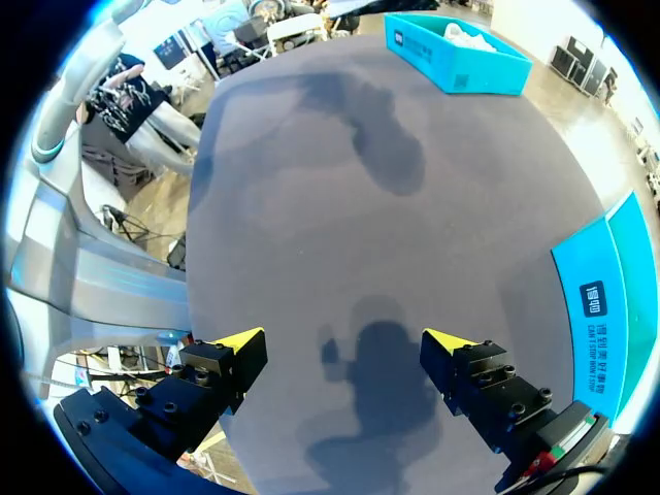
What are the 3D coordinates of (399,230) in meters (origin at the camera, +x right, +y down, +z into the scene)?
(0.078, -0.033, 0.299)

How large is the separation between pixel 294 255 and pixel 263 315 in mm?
101

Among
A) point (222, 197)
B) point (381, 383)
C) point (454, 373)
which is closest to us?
point (454, 373)

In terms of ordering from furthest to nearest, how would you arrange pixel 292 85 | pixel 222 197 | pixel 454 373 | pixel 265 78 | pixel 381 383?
pixel 265 78
pixel 292 85
pixel 222 197
pixel 381 383
pixel 454 373

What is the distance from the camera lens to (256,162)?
14.97 inches

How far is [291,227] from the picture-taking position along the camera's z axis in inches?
12.82

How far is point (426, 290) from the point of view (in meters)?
0.271

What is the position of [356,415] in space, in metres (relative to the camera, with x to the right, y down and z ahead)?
(0.016, 0.221, 0.237)

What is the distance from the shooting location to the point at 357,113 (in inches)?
14.88

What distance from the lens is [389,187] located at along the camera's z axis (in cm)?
32.0

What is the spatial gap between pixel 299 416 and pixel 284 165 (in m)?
0.417

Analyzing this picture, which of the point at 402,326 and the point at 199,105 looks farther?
the point at 199,105

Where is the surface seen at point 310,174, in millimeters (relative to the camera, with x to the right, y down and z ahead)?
(-57, -134, 348)

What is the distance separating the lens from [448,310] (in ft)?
0.849

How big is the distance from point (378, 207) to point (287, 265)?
159 mm

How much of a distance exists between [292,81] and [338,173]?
1.317 feet

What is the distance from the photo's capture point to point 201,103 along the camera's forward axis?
6.385 ft

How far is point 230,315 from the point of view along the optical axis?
0.302 m

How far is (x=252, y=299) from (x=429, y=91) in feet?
1.878

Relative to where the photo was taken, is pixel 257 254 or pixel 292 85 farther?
pixel 292 85

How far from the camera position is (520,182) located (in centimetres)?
28.8

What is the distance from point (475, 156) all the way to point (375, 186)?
204mm

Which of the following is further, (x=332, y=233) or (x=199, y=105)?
(x=199, y=105)
